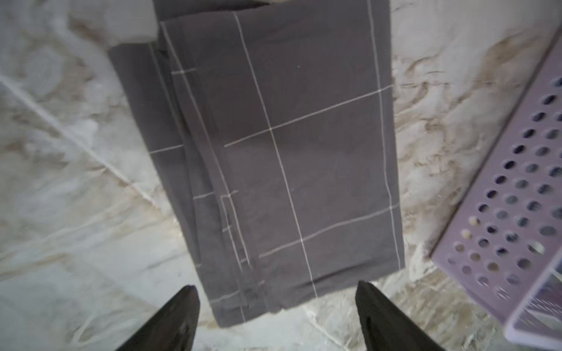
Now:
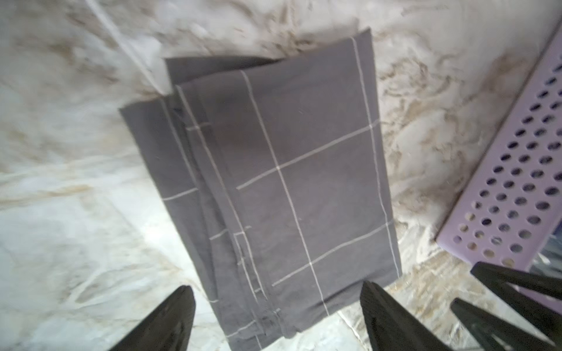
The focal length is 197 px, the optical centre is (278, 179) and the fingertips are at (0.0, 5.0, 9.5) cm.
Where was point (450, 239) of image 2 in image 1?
[444, 258]
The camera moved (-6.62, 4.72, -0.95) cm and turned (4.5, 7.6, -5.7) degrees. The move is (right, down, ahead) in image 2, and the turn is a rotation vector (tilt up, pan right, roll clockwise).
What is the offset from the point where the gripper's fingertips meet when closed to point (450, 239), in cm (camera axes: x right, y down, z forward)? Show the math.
Same point in image 1: (444, 258)
Lens distortion: small
Without the rotation = (444, 258) rotated by (-4.5, -7.6, 5.7) degrees = (400, 282)
Shift in x = 400 − 450 = -50 px
Pixels from centre = 400 − 278 = 122 px
Depth = (focal length × move right − pixels from centre × move ahead) / shift = (197 × (-6.62) − 122 × (-0.95)) / (-50) = (-1304.14 − (-115.9)) / (-50) = -1188.24 / (-50) = 23.8 cm
Right of the camera ≈ 20.9 cm
Down from the camera ≈ 6.7 cm
Offset = (right, down, depth) − fingertips = (20.9, 6.7, 23.8) − (0.0, 5.0, 9.5) = (20.9, 1.7, 14.3) cm
Between the fingers? no
